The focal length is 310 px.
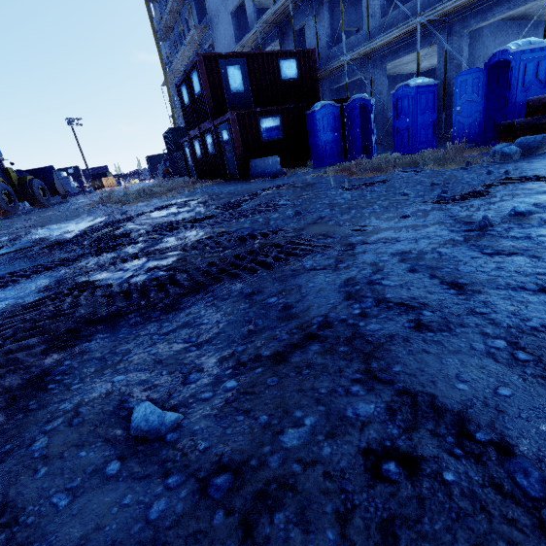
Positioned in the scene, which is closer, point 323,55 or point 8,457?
point 8,457

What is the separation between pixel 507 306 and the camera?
1475 millimetres

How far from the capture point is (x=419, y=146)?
37.9ft

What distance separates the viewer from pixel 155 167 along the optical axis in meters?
74.8

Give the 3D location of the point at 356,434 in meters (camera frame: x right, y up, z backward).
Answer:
(0.27, -0.52, -0.97)

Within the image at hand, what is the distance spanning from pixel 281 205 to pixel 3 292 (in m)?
4.12

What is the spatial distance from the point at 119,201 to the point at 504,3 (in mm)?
15204

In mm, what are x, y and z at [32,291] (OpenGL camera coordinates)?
(-2595, -213, -3400)

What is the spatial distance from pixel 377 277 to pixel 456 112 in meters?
9.82

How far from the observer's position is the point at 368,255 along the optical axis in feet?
8.20

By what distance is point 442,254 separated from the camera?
222cm

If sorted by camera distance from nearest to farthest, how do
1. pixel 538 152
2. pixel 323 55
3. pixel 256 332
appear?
pixel 256 332 → pixel 538 152 → pixel 323 55

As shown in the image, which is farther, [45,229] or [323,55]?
[323,55]

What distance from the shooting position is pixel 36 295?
3.33 meters

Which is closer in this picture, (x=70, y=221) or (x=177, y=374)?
(x=177, y=374)

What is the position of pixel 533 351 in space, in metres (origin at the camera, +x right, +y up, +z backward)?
(1.01, -0.30, -1.17)

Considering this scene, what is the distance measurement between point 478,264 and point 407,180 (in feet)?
15.2

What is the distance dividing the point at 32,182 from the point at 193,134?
1254 cm

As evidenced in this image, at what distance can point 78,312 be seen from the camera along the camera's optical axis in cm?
242

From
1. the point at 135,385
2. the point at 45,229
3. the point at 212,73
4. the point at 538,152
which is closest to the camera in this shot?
the point at 135,385

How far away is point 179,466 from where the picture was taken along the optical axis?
102 cm

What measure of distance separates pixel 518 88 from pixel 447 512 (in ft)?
35.3

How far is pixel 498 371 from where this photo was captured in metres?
1.10
